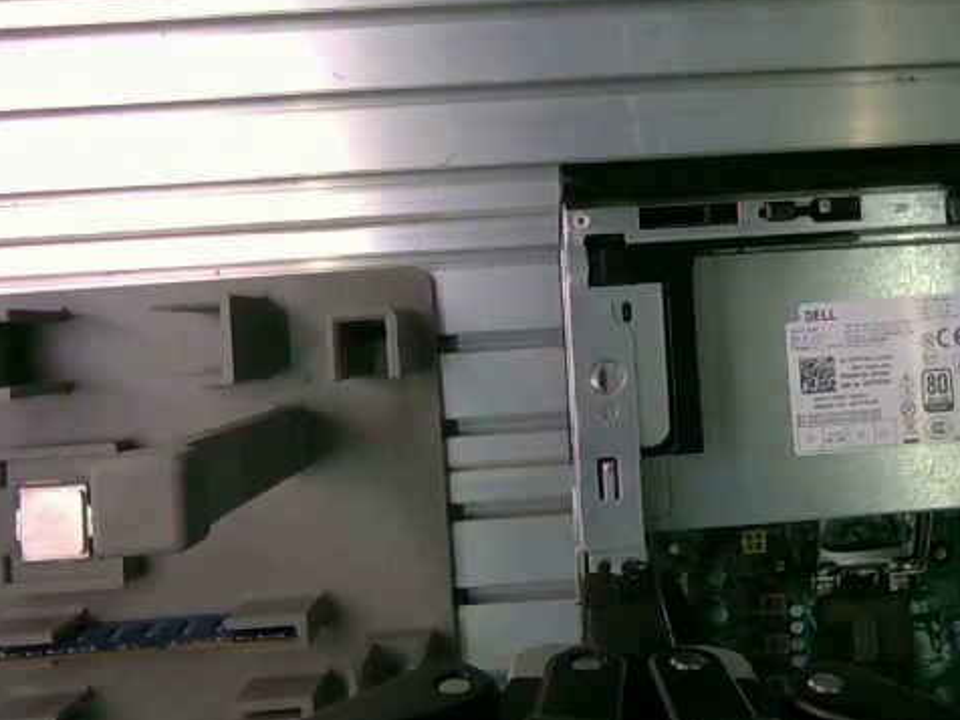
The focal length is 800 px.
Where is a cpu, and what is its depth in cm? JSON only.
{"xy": [53, 519], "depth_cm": 35.4}
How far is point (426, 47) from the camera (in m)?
0.385
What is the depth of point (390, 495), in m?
0.372
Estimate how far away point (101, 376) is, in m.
0.370
